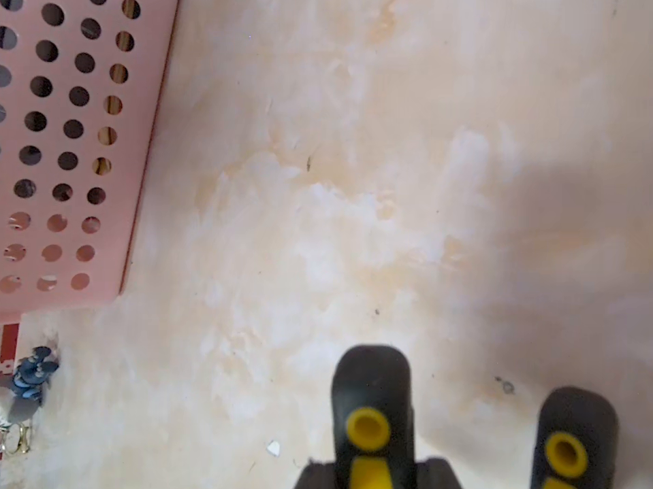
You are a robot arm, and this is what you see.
- Estimate how far from the lens the fat handle seen at 370,422 is. In cm, please.
- 8.2 cm
- Can you measure the surface at 171,128 to the fat handle seen at 370,422, in cm?
- 20.6 cm
- Depth to the surface at 26,372, please. In cm, please.
- 34.5 cm
- Answer this for the image: the surface at 11,115 closer to the camera than the surface at 171,128? Write 1 for yes and 0 for no.
- 1
- Is the surface at 498,208 in excess of 20 cm from the lens? Write 1 for yes and 0 for no.
- 0
- Give me the range from the camera to the surface at 180,236. In cm, please.
- 23.6 cm
